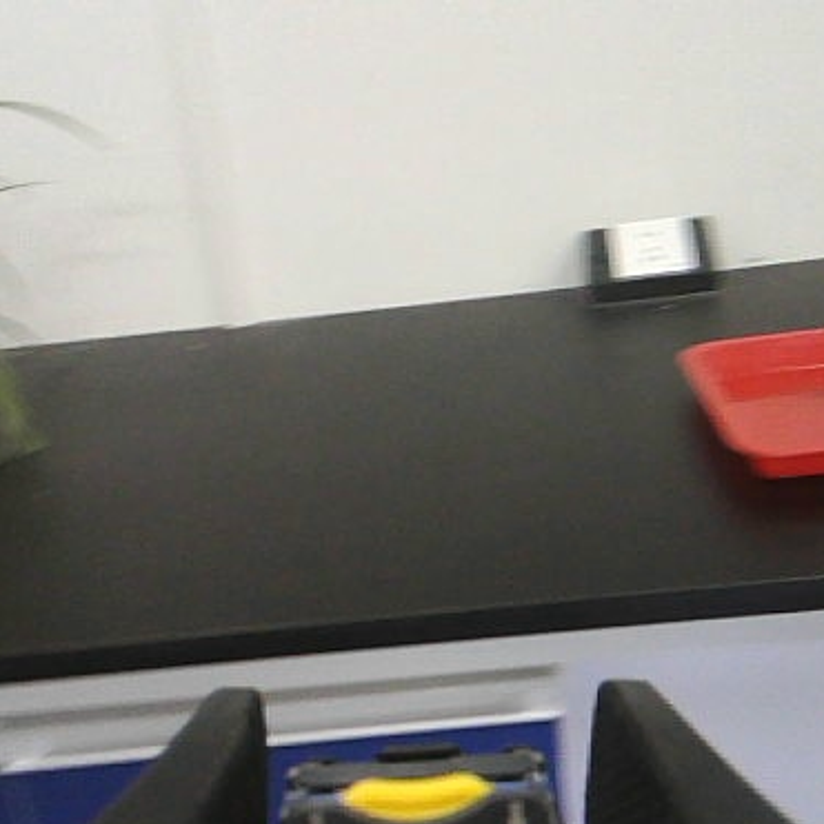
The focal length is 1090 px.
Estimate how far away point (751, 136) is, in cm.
128.9
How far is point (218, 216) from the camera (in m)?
1.35
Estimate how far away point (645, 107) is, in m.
1.28
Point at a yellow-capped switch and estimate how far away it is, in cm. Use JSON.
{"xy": [383, 798], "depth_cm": 11.3}
